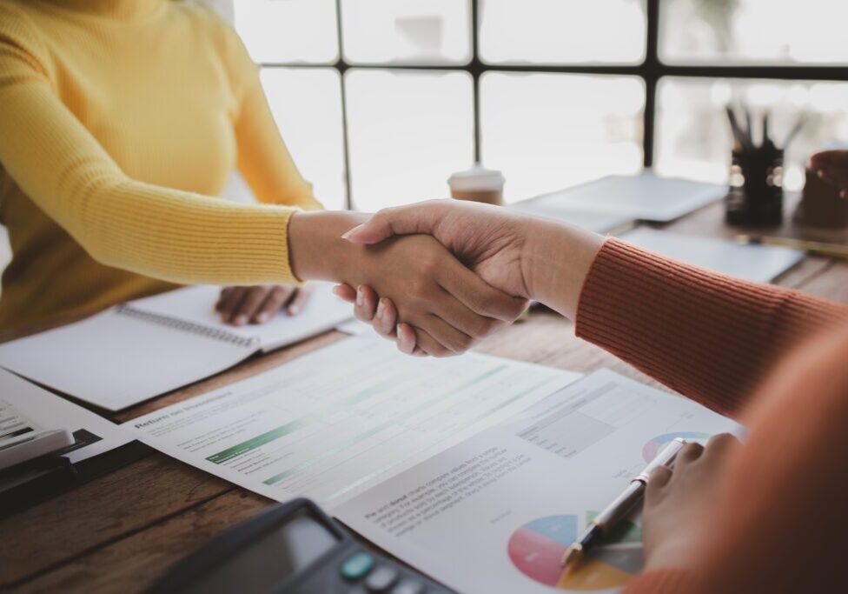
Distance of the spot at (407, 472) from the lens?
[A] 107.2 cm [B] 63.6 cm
B
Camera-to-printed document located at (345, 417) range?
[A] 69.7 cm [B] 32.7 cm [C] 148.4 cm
A
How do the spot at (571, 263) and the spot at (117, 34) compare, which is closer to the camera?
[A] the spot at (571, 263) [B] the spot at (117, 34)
A
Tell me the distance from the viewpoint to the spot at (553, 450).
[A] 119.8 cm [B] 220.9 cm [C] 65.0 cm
C
